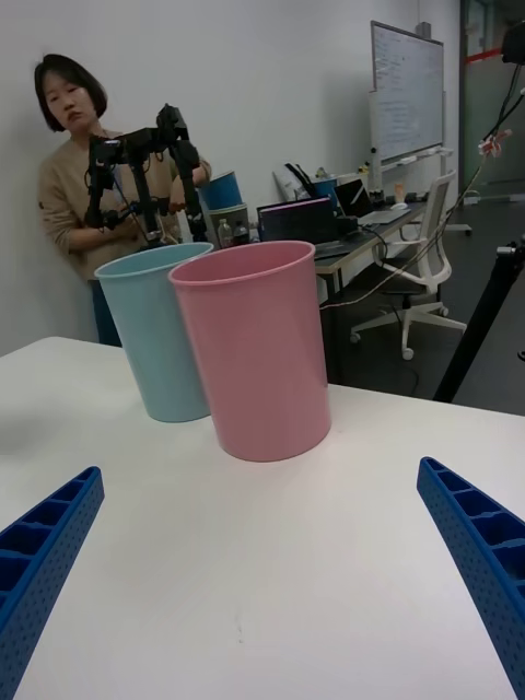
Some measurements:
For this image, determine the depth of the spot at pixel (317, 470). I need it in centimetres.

46.2 cm

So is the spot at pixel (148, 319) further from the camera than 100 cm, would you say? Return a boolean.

false

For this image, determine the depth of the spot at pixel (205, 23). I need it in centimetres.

200.8 cm

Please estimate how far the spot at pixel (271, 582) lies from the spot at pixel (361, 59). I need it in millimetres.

3760 mm

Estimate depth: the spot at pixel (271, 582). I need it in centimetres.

34.9 cm

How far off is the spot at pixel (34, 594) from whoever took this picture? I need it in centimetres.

10.0 cm

